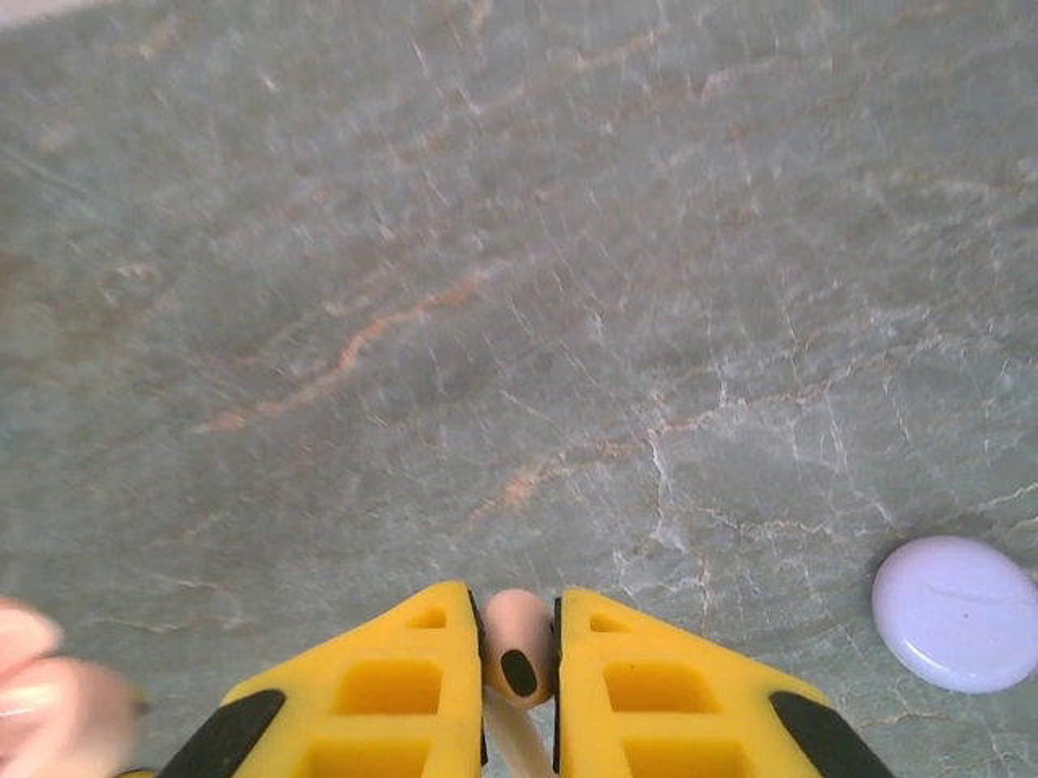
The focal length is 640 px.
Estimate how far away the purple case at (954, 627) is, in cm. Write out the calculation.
Actual span ≈ 4.8 cm
Endpoints: (954, 537), (954, 689)
Span in pixels = 689 − 537 = 152 px
Depth = focal length × actual span / span in pixels = 640 × 4.8 / 152 = 20.2 cm
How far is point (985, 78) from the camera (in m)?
0.26
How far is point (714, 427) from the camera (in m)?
0.26
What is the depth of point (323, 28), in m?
0.38
